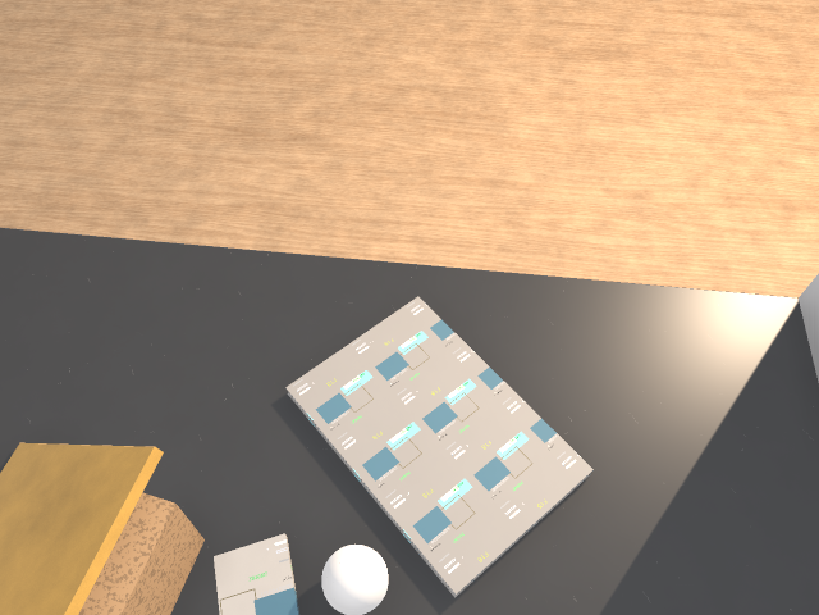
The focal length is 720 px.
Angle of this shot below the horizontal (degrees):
56°
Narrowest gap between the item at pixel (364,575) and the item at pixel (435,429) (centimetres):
3.2 cm
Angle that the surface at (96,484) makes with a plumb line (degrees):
56°
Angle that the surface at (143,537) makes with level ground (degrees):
0°
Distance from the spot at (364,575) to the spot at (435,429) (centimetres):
15.5 cm
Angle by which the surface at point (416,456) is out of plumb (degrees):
90°
